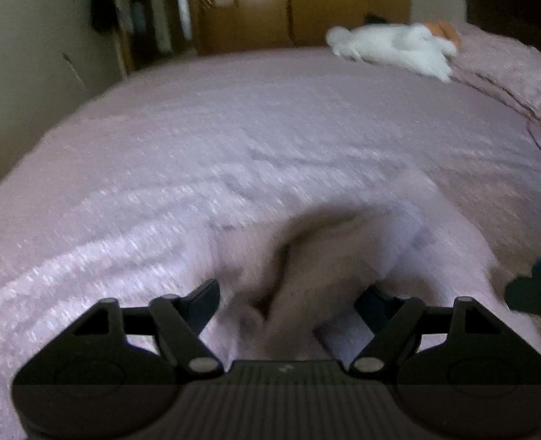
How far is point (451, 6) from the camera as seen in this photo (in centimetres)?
136.1

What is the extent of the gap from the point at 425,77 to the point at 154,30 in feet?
9.91

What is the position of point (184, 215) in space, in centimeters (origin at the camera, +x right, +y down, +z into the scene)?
(-9.2, -0.5, 29.4)

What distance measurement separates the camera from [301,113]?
49.1 cm

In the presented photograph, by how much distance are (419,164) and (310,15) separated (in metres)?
2.37

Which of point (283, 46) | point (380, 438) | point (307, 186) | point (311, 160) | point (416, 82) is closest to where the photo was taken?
point (380, 438)

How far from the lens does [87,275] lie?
0.23 metres

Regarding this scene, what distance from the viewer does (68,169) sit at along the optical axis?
1.391 feet

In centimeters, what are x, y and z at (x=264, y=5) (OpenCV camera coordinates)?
(-8.2, -184.3, 192.8)

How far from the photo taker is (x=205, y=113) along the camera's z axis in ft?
1.75

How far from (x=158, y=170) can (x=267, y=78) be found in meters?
0.49

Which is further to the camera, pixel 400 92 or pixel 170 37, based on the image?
pixel 170 37

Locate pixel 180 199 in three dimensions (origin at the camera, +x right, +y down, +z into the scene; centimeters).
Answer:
(-10.4, -2.4, 31.7)

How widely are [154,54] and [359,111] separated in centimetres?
311.1

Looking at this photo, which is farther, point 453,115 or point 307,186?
point 453,115

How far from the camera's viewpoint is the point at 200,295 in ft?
0.40

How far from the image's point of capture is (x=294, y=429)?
41mm

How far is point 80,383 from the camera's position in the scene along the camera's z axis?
0.05 metres

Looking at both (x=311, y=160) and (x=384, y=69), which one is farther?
(x=384, y=69)

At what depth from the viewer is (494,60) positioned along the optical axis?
0.63 meters

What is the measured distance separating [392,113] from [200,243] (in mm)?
432

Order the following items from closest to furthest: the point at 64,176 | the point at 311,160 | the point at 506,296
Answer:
the point at 506,296 → the point at 311,160 → the point at 64,176

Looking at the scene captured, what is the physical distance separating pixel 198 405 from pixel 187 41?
331.1 cm
